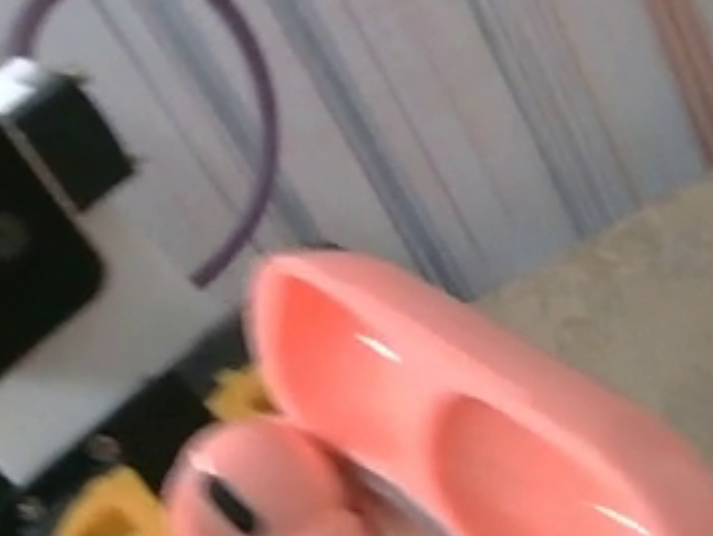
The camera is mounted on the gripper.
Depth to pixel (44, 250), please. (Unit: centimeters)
17.5
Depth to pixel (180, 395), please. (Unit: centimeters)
18.5
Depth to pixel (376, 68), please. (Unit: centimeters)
72.1
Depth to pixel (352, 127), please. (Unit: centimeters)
73.8
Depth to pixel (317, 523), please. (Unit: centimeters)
10.6
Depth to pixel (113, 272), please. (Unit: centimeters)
19.0
